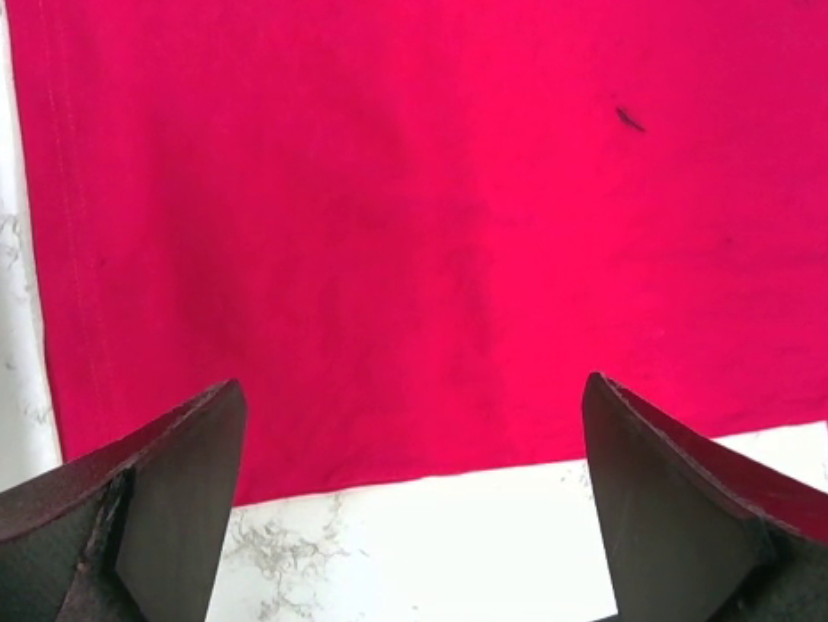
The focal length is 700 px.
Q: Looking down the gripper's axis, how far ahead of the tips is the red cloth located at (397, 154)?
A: Approx. 18 cm
